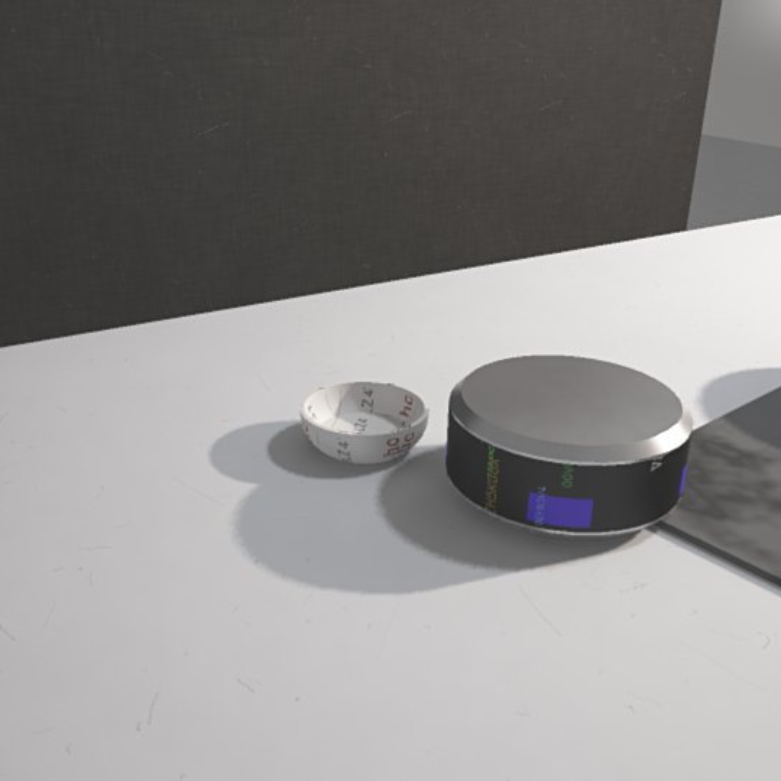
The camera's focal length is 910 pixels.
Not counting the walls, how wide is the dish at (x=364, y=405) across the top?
About 0.048 meters.
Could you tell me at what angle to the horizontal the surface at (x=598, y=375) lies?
About 0°.
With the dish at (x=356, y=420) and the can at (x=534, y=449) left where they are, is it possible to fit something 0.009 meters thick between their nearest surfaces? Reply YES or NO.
YES.
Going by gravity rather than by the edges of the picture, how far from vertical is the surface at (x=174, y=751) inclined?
About 90°.
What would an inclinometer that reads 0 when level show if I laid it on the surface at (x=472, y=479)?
About 90°.
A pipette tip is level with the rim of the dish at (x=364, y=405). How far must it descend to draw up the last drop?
About 0.013 meters.
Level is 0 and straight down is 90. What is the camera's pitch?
About 24°.
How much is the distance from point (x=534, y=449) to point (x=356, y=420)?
About 0.106 meters.
